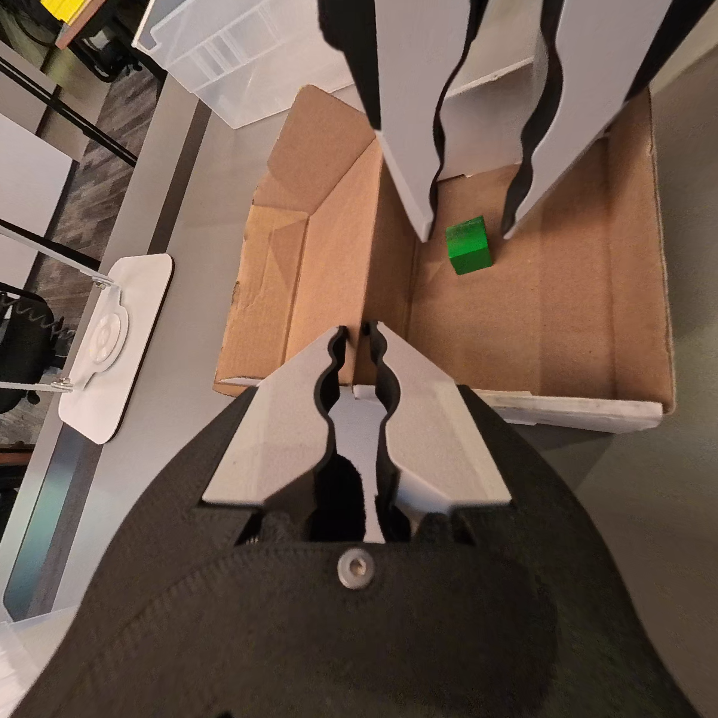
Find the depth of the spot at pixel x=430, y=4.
Estimated at 7.7 centimetres.
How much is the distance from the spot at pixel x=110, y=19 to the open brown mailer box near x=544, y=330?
It comes to 267.5 centimetres.
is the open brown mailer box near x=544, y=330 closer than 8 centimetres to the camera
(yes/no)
no
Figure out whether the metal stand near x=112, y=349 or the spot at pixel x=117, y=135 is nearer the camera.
The metal stand near x=112, y=349.
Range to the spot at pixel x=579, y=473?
Looks like 13.3 centimetres.
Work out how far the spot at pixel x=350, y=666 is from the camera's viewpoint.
Close to 4.0 centimetres.
